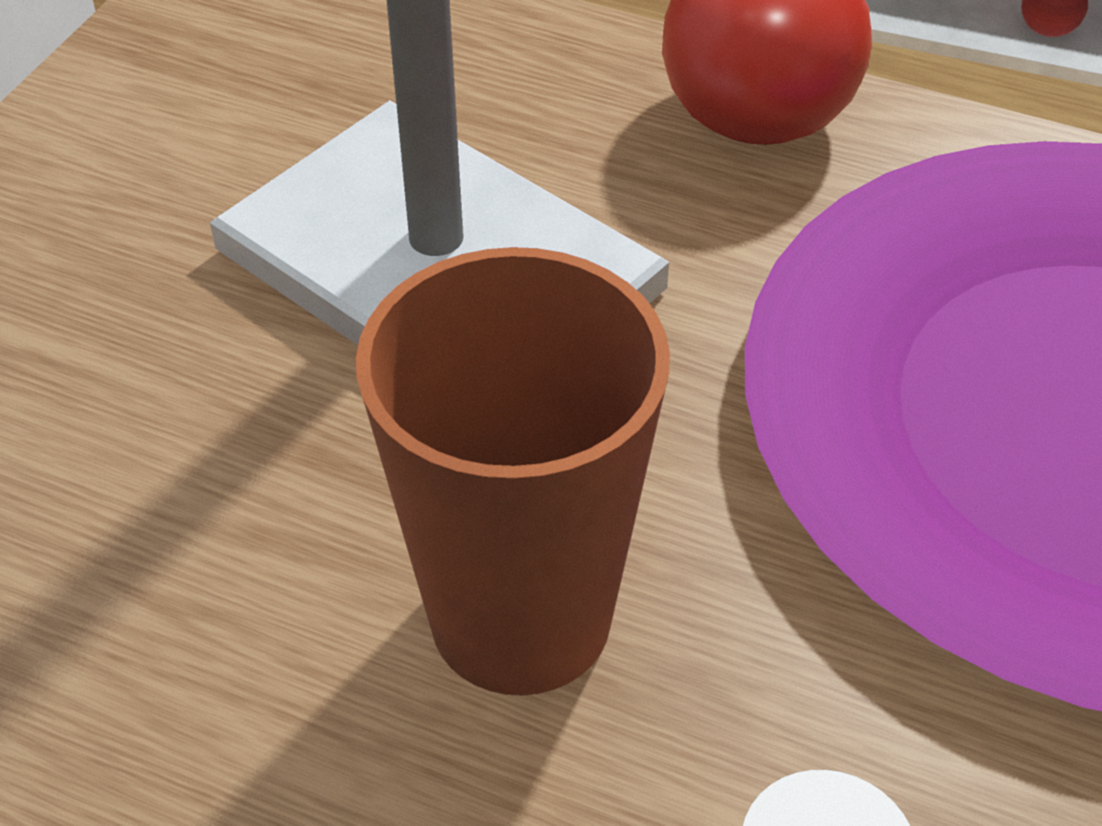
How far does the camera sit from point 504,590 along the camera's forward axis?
0.360 meters

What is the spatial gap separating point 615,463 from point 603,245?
0.168m

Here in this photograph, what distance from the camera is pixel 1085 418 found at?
1.502 feet

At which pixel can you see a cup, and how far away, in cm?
(515, 399), 39.4 cm

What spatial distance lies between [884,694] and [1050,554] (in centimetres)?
6.3

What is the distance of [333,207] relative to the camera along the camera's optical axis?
1.641 feet

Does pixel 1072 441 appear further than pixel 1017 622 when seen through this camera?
Yes

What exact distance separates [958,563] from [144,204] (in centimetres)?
28.0

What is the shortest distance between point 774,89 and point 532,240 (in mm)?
90

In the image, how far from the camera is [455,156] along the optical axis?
46.3cm

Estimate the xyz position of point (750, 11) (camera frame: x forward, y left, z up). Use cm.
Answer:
(49.6, -6.1, 12.3)

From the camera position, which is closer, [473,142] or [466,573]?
[466,573]

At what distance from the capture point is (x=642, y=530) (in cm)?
43.7

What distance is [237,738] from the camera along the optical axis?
39.7 cm

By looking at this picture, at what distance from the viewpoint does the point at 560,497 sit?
0.331 metres

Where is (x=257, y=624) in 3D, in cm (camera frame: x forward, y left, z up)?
(41.8, 7.6, -5.5)

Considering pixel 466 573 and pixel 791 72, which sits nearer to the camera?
pixel 466 573

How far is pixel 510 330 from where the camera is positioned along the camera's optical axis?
1.242 feet
